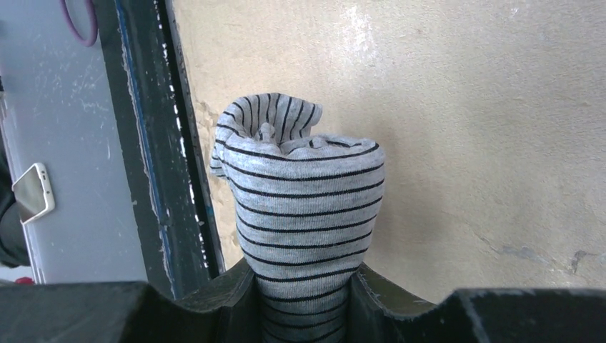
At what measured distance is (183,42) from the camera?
28.1 cm

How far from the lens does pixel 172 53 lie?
0.291 meters

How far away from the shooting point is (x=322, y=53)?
202 mm

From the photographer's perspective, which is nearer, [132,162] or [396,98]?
[396,98]

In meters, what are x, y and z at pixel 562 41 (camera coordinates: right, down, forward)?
(0.112, -0.059, 0.135)

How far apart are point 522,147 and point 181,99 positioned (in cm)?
27.2

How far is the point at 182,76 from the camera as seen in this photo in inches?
11.31

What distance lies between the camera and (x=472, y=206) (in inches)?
6.47

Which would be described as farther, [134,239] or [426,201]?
[134,239]

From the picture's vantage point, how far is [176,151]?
0.302 metres

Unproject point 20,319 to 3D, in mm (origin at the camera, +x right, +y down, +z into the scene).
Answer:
(-29, 15, 31)

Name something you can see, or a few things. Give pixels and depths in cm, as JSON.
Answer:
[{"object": "grey striped underwear", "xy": [308, 214], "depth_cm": 9.2}]

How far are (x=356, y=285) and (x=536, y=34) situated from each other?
0.458 feet

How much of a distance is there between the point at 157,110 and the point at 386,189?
24.5cm

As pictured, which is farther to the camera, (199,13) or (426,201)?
(199,13)

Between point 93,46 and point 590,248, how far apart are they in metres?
0.478

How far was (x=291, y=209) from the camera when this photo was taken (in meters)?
0.091

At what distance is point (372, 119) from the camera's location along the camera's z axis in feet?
0.621
